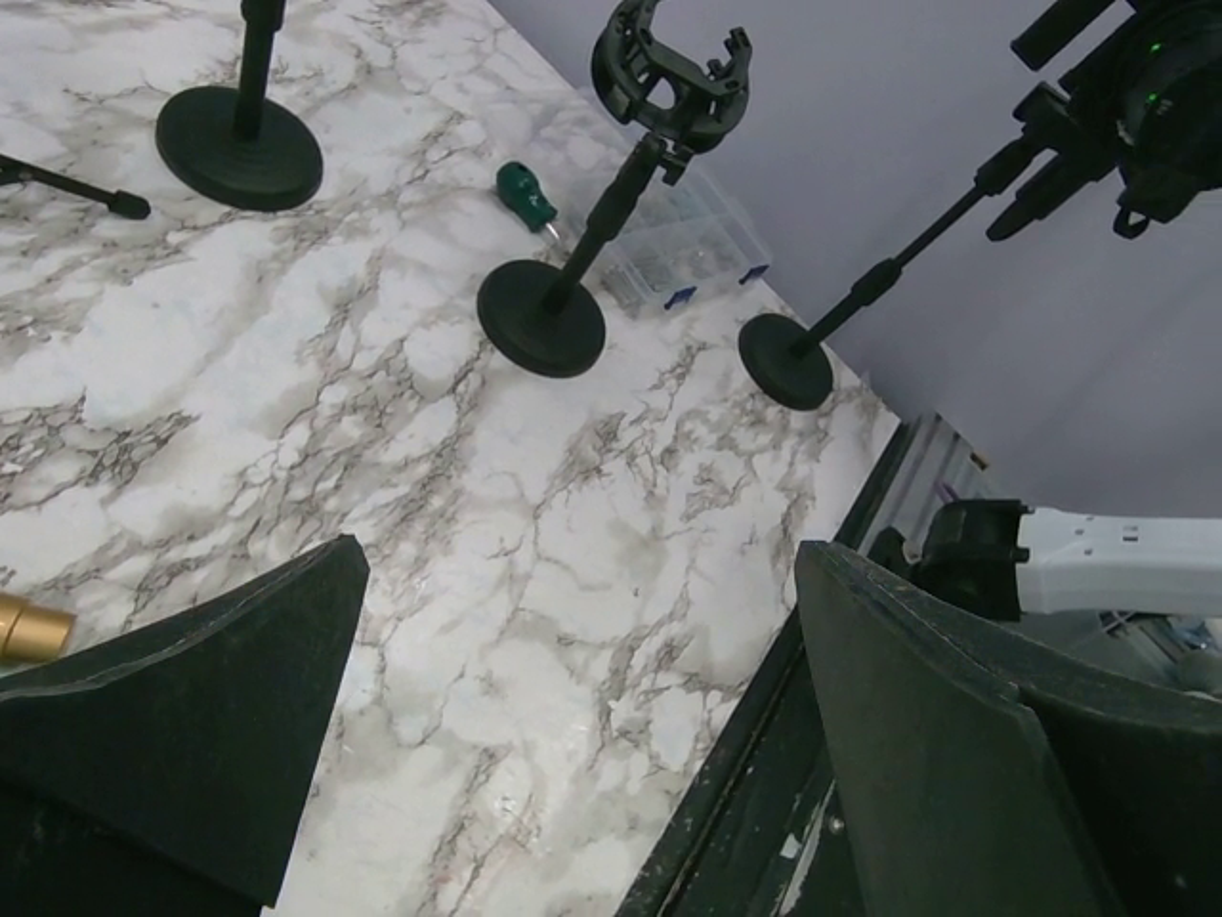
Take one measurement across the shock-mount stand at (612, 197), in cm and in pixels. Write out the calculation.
True size ≈ 24.1 cm
Edges: (531, 371), (680, 55)
Size in the image = sqrt((680 - 531)^2 + (371 - 55)^2) = 349 px
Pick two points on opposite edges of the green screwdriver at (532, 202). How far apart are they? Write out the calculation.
True size ≈ 6.6 cm
Edges: (499, 168), (553, 225)
Size in the image = sqrt((553 - 499)^2 + (225 - 168)^2) = 79 px
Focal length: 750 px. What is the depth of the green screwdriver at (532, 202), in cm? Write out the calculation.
Depth = focal length * true size / size in the image = 750 * 6.6 / 79 = 62.7 cm
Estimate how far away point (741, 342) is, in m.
0.728
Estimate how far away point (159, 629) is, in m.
0.097
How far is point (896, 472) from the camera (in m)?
0.757
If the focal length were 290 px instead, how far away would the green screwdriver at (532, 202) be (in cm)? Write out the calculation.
Depth = focal length * true size / size in the image = 290 * 6.6 / 79 = 24.2 cm
